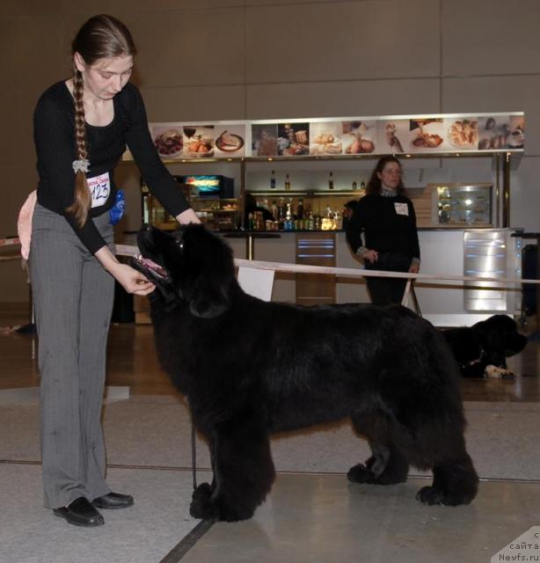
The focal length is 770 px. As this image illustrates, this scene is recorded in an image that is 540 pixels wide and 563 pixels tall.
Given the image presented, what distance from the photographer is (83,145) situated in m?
2.75

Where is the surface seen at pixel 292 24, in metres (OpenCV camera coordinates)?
(0.40, -4.61, 13.84)

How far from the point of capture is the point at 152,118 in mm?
14422

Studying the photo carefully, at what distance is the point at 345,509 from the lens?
3.04 metres

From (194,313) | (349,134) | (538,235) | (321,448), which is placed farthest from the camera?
(349,134)

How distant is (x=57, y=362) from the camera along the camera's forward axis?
285 centimetres

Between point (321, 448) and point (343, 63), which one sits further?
point (343, 63)

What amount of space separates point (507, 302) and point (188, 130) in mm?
5782

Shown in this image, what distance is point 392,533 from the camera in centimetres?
275

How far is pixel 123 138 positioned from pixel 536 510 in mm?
2153

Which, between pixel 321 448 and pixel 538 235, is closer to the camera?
pixel 321 448

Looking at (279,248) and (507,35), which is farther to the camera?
(507,35)

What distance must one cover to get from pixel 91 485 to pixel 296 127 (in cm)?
1019

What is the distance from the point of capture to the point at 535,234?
10.0 m

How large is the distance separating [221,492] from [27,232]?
48.0 inches

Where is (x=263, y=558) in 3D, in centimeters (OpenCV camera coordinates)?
(-2, 90, 252)

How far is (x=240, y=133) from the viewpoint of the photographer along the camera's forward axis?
12.6m

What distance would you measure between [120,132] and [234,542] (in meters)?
1.57

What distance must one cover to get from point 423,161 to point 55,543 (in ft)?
38.9

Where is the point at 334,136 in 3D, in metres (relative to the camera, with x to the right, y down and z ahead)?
(1.05, -2.35, 12.58)

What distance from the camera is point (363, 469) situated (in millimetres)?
3387

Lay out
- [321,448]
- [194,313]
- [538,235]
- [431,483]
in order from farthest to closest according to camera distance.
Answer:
[538,235] > [321,448] > [431,483] > [194,313]

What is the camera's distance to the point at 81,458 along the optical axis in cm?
303
